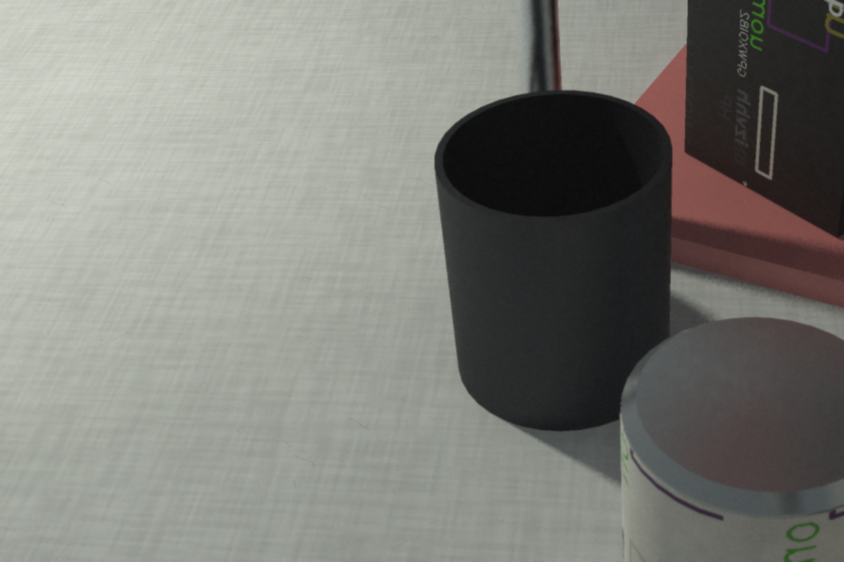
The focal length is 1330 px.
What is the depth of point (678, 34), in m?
0.725
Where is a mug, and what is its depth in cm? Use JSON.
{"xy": [557, 277], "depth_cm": 45.4}
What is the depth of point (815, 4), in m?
0.504
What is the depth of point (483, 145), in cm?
50.7
